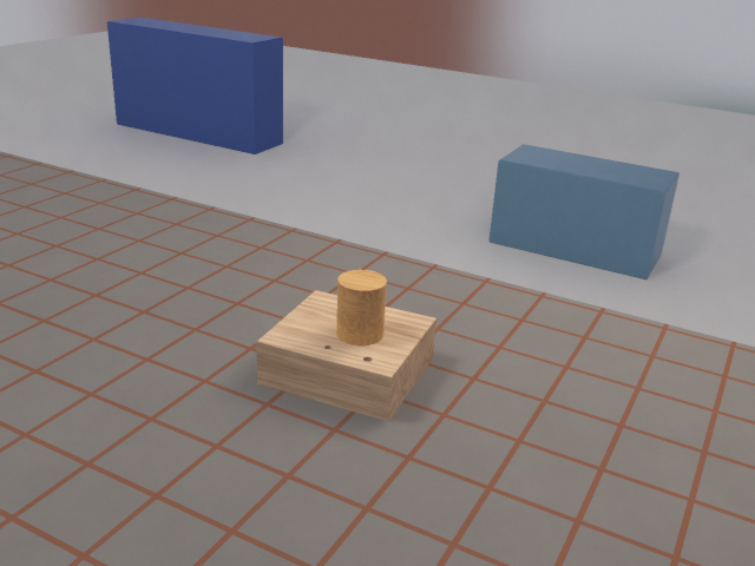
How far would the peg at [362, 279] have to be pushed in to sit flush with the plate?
about 47 millimetres
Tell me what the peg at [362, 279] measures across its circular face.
about 37 millimetres
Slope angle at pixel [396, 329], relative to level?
about 0°
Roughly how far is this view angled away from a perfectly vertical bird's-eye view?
about 64°
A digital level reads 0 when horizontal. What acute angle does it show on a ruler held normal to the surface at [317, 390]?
about 0°
